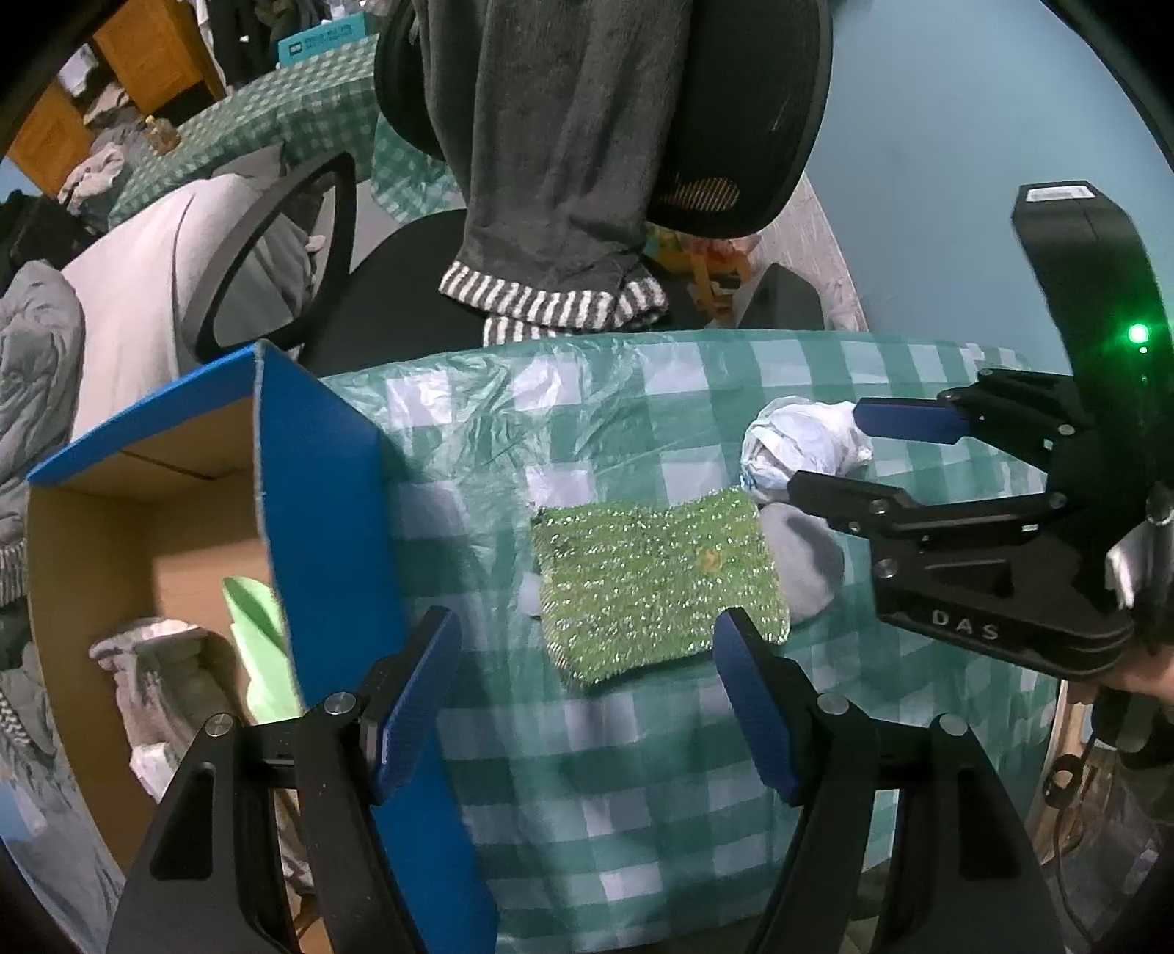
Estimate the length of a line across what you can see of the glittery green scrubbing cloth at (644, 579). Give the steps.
Physical size: about 10.3 cm
Edges: (541, 603), (768, 552)
Size in the image = sqrt((768 - 541)^2 + (603 - 552)^2) = 233 px
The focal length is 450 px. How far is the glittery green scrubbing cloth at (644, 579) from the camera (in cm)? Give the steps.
Distance = focal length * physical size / size in the image = 450 * 10.3 / 233 = 19.9 cm
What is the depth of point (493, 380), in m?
0.232
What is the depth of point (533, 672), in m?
0.213
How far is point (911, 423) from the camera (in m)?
0.154
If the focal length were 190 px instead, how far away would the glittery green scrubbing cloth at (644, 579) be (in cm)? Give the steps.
Distance = focal length * physical size / size in the image = 190 * 10.3 / 233 = 8.4 cm
